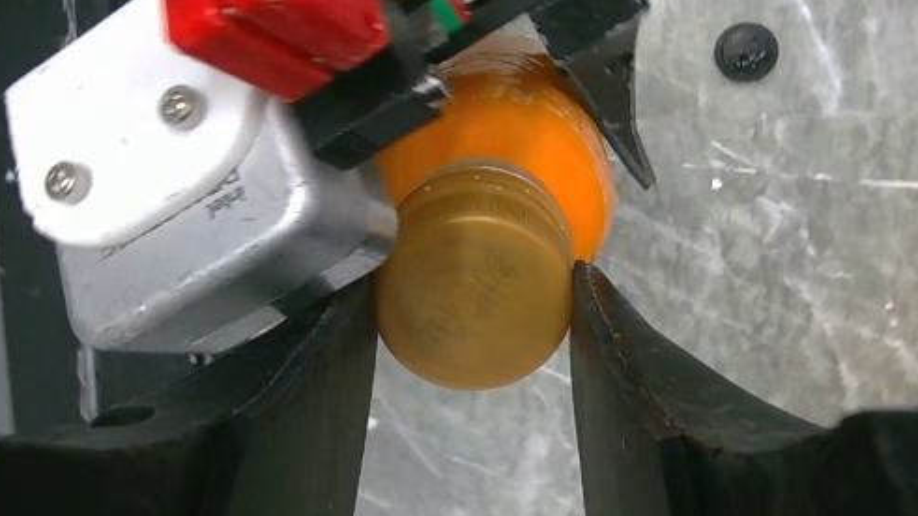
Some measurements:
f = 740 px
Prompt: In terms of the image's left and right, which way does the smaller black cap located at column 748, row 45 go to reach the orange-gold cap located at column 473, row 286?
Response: left

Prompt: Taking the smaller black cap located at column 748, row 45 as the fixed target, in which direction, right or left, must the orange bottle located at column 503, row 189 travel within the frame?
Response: right

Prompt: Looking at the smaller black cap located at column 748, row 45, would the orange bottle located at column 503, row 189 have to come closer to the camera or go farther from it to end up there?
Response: farther

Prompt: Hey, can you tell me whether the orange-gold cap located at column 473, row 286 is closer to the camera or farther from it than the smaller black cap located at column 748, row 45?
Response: closer

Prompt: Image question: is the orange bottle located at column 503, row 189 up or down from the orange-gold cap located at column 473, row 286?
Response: up

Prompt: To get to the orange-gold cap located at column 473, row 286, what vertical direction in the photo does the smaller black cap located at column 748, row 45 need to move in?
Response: down

